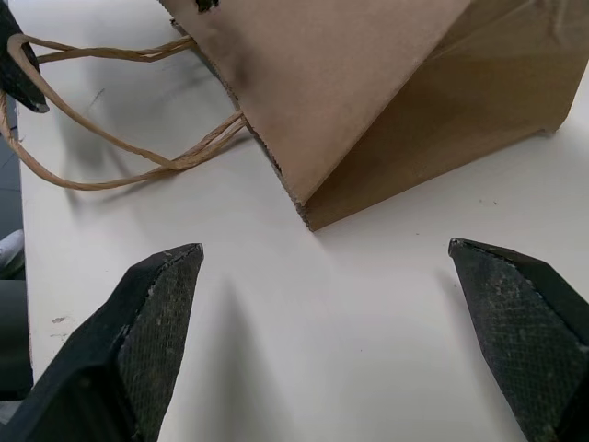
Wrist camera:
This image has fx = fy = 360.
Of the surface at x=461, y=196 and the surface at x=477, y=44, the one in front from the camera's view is the surface at x=477, y=44.
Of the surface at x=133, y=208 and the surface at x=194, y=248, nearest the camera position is the surface at x=194, y=248.
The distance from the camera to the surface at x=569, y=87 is 145 millimeters.
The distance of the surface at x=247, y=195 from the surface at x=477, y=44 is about 99 millimeters.
